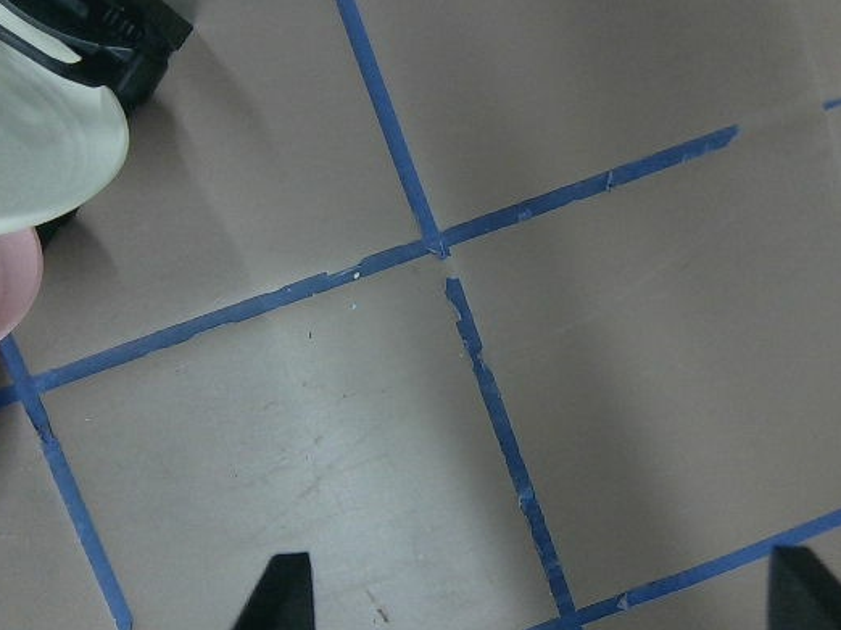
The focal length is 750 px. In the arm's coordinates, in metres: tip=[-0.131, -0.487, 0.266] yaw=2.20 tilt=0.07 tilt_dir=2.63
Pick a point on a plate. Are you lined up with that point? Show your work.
Plate: at (41, 136)
Where the gripper would land: (468, 363)
Offset right in the picture ≈ -0.191 m
Offset up in the picture ≈ 0.119 m
Picture right, in the arm's axes = (cos(yaw), sin(yaw)) = (cos(2.20), sin(2.20)) = (-0.589, 0.808)
Picture up, in the arm's axes = (-sin(yaw), cos(yaw)) = (-0.808, -0.589)
Move = offset right × picture right + offset up × picture up = -0.191 × (-0.589, 0.808) + 0.119 × (-0.808, -0.589) = (0.016, -0.224) m
Target = tip + move = (-0.131, -0.487) + (0.016, -0.224) = (-0.115, -0.711) m
Distance to move = √(0.016² + (-0.224)²) = 0.225 m
Lined up (within 0.02 m)? 0.225 ≥ 0.02, so no
